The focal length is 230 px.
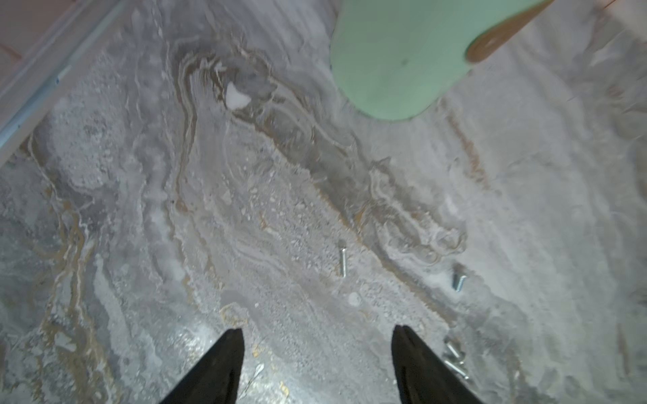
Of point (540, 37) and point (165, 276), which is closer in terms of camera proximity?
point (165, 276)

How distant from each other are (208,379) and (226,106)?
0.173m

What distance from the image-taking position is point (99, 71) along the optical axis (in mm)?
172

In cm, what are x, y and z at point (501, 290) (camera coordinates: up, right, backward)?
(-6.9, 16.2, -19.9)

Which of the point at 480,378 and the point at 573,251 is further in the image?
the point at 573,251

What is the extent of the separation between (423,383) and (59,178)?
0.248 m

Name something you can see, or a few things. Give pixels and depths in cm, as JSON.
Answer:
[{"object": "pale green cup", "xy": [403, 59], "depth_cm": 13.4}]

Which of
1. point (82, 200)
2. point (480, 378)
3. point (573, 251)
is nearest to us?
point (82, 200)

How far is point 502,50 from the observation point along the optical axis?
217mm

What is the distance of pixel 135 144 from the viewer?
0.563 feet

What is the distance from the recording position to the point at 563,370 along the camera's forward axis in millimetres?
201

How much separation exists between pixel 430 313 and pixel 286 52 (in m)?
0.239

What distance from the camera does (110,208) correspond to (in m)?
0.166

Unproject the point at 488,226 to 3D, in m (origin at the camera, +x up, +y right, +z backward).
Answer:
(-0.016, 0.153, -0.202)

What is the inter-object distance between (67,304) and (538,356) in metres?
0.377

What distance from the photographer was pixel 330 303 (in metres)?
0.181

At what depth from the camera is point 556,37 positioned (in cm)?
22.6

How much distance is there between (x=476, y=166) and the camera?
205 millimetres
